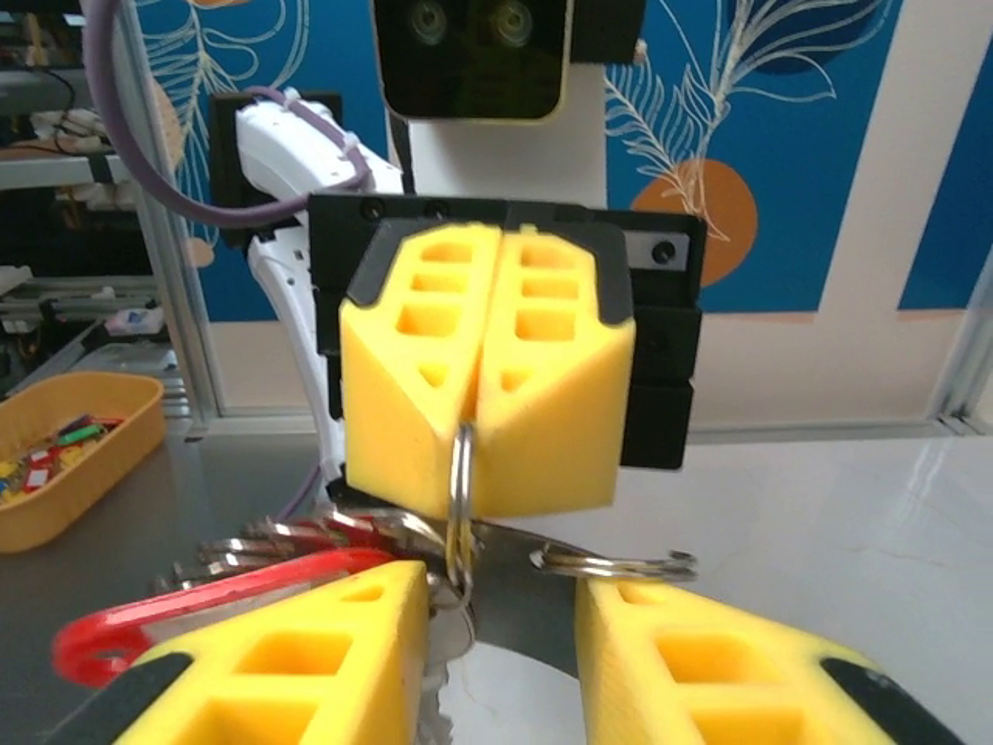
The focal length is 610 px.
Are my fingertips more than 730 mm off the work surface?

nope

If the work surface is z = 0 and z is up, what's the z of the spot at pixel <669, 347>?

366 mm

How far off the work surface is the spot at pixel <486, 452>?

387 mm

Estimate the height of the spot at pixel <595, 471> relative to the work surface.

373 mm

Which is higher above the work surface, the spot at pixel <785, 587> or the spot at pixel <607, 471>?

the spot at pixel <607, 471>

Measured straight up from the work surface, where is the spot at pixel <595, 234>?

399 mm

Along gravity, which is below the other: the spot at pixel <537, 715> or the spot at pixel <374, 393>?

the spot at pixel <537, 715>

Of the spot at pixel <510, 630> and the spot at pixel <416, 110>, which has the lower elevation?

the spot at pixel <510, 630>

